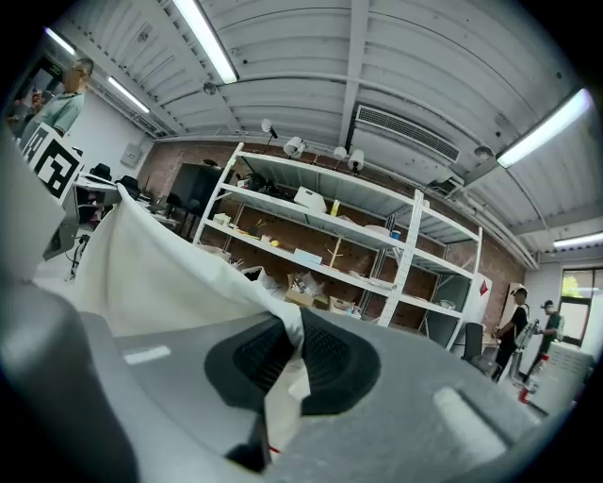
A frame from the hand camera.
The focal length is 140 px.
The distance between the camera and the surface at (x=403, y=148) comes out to 120 cm.
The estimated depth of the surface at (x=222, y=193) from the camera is 151 cm.
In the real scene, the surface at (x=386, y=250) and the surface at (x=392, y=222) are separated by 37 cm, point to point.
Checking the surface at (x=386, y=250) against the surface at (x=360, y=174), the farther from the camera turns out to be the surface at (x=360, y=174).
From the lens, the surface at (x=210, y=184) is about 160 cm away.
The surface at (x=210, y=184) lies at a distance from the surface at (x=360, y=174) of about 203 cm.
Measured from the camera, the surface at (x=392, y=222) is 160 cm away.
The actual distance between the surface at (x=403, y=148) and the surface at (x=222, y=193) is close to 213 cm.
